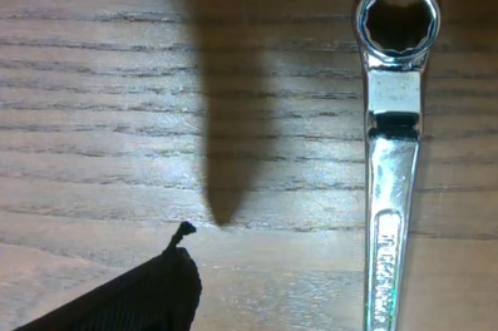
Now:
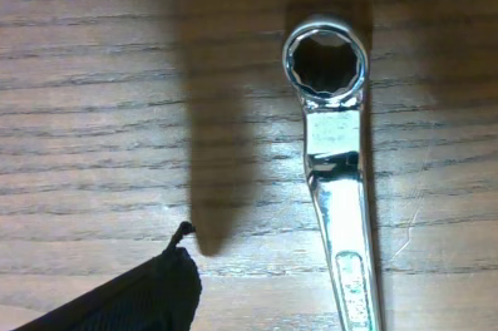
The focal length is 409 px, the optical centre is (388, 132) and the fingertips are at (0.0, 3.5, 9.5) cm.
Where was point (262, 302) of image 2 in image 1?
[283, 257]
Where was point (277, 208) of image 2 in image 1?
[315, 165]
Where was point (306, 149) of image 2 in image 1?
[367, 106]
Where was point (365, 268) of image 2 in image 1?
[402, 229]
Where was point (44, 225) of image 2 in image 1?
[72, 165]
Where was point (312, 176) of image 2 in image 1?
[371, 133]
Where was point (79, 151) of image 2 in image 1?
[121, 91]
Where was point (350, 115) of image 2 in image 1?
[412, 76]
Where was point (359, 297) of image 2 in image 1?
[389, 258]
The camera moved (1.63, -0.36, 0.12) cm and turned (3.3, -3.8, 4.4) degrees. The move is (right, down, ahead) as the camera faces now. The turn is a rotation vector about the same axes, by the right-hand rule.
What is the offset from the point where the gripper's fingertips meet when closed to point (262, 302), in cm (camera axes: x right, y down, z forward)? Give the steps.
In image 1: (283, 257)
Lens distortion: small
Corrected for the turn = (283, 257) rotated by (-3.3, 3.8, -4.4) degrees = (320, 288)
Shift in x = 320 - 262 = 58 px
Pixels from centre = 320 - 388 = -68 px
Depth = (focal length * move right - pixels from centre * move ahead) / shift = (409 * 1.63 - (-68) * 0.12) / 58 = (666.67 - (-8.16)) / 58 = 674.83 / 58 = 11.6 cm
Right of the camera = (x - centre x) * depth / focal length = (262 - 388) * 11.6 / 409 = -3.6 cm
Down from the camera = (y - centre y) * depth / focal length = (302 - 132) * 11.6 / 409 = 4.8 cm
Offset = (right, down, depth) - fingertips = (-3.6, 4.8, 11.6) - (0.0, 3.5, 9.5) = (-3.6, 1.3, 2.1) cm
Between the fingers? no
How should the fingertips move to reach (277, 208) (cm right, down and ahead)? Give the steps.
In image 1: (315, 165)
Lens distortion: small
Corrected for the turn = (315, 165) rotated by (-3.3, 3.8, -4.4) degrees = (346, 193)
Shift in x = 346 - 277 = 69 px
Pixels from centre = 346 - 388 = -42 px
Depth = (focal length * move right - pixels from centre * move ahead) / shift = (409 * 1.63 - (-42) * 0.12) / 69 = (666.67 - (-5.04)) / 69 = 671.71 / 69 = 9.7 cm
Right of the camera = (x - centre x) * depth / focal length = (277 - 388) * 9.7 / 409 = -2.6 cm
Down from the camera = (y - centre y) * depth / focal length = (208 - 132) * 9.7 / 409 = 1.8 cm
Offset = (right, down, depth) - fingertips = (-2.6, 1.8, 9.7) - (0.0, 3.5, 9.5) = (-2.6, -1.7, 0.2) cm
Between the fingers? maybe
